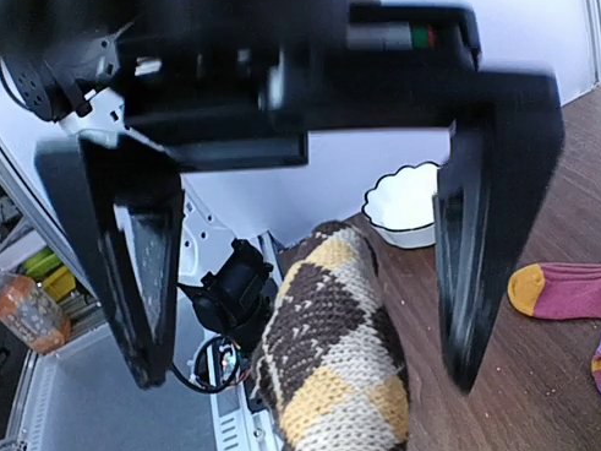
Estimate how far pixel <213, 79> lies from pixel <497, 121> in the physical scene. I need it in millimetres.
73
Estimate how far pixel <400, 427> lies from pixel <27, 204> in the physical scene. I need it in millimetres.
650
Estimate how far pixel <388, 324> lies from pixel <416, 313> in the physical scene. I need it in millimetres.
377
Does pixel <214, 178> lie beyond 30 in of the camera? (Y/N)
N
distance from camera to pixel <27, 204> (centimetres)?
54.2
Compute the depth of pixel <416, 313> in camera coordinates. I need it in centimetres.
43.9
